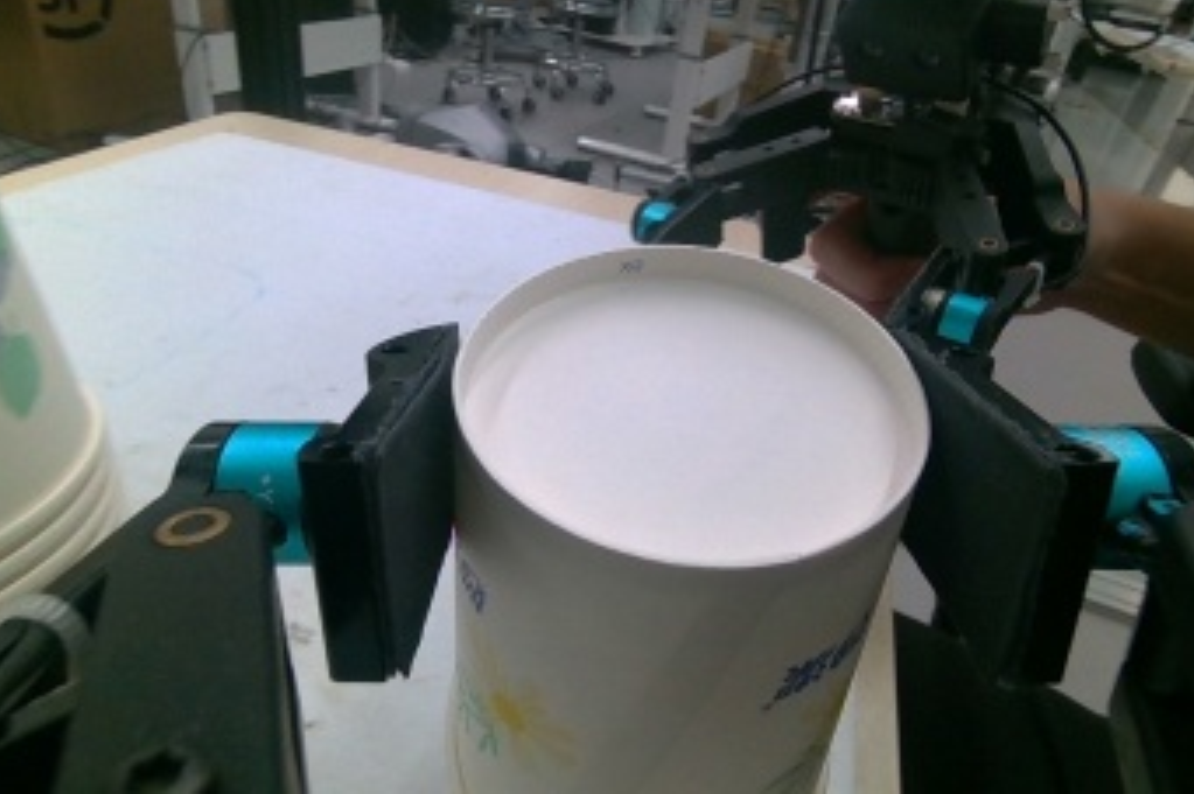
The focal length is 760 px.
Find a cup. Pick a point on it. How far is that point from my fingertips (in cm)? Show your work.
Where the fingertips would meet: pixel (667, 423), depth ≈ 11.4 cm
Cup: pixel (691, 407), depth ≈ 9.5 cm
Forward = object depth − fingertip depth = 9.5 − 11.4 = -1.9 cm
Right of the fingertips ≈ 0.2 cm
Down from the fingertips ≈ -0.3 cm
Total distance = √(forward² + right² + down²) = √((-1.9)² + 0.2² + (-0.3)²) = 1.9 cm
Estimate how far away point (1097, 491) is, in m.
0.073
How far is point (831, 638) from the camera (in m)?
0.087
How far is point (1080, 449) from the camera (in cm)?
7.6
